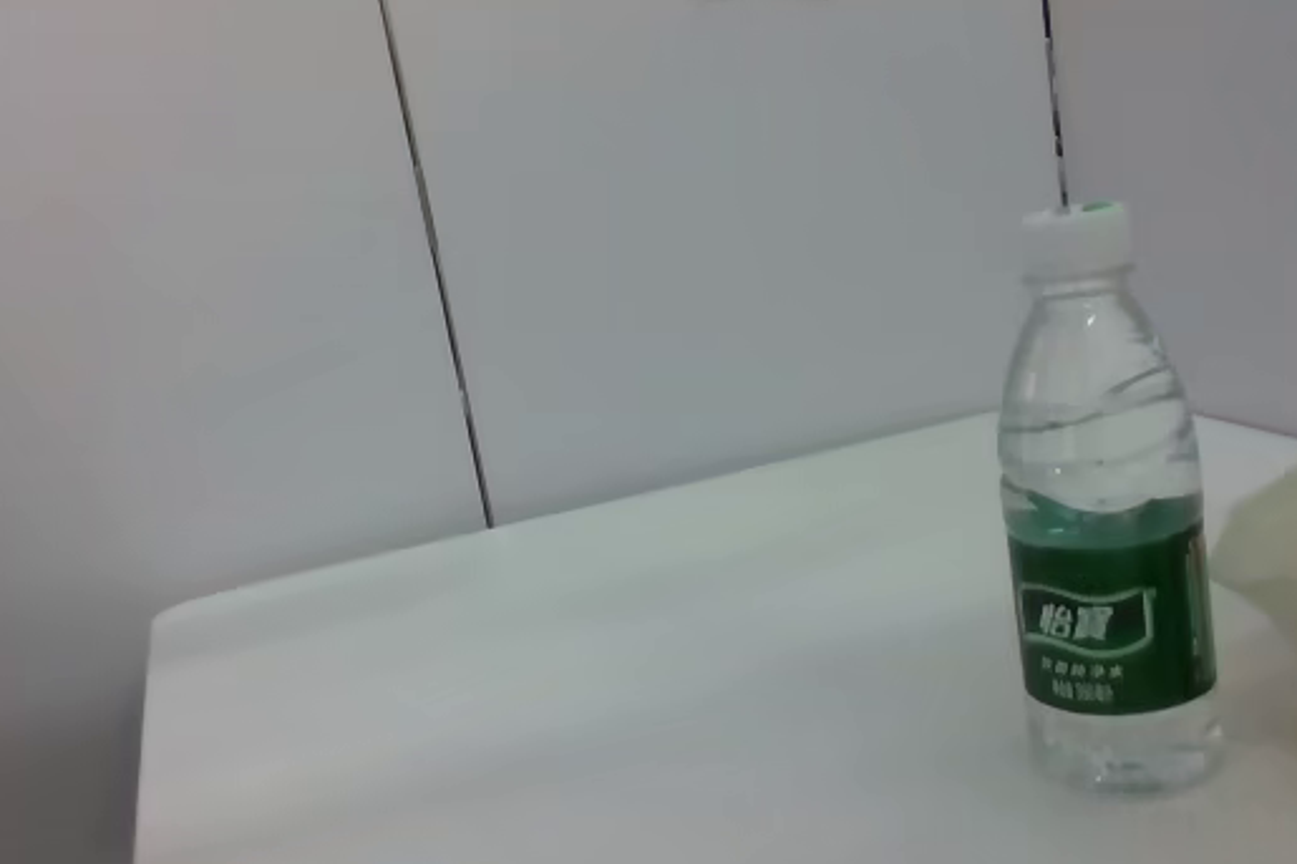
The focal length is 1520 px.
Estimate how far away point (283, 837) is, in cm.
53.5
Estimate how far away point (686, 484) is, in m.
0.939
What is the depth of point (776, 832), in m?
0.483
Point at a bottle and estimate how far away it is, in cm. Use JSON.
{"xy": [1099, 429], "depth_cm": 44.4}
